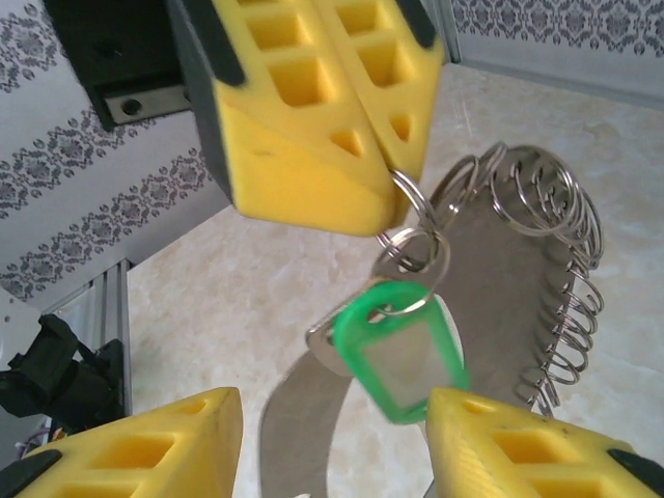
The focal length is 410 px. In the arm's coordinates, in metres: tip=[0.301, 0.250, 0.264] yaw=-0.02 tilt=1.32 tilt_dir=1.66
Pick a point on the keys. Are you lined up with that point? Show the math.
Keys: pixel (400, 357)
Where the gripper would land if it went straight down: below the picture
Offset right in the picture ≈ 0.018 m
Offset up in the picture ≈ 0.004 m
Picture right, in the arm's axes = (cos(yaw), sin(yaw)) = (cos(-0.02), sin(-0.02)) = (1.000, -0.020)
Picture up, in the arm's axes = (-sin(yaw), cos(yaw)) = (0.020, 1.000)
Move = offset right × picture right + offset up × picture up = 0.018 × (1.000, -0.020) + 0.004 × (0.020, 1.000) = (0.018, 0.004) m
Target = tip + move = (0.301, 0.250) + (0.018, 0.004) = (0.319, 0.254) m
Length of the move = √(0.018² + 0.004²) = 0.018 m
Lined up (within 0.02 m)? 0.018 < 0.02, so yes
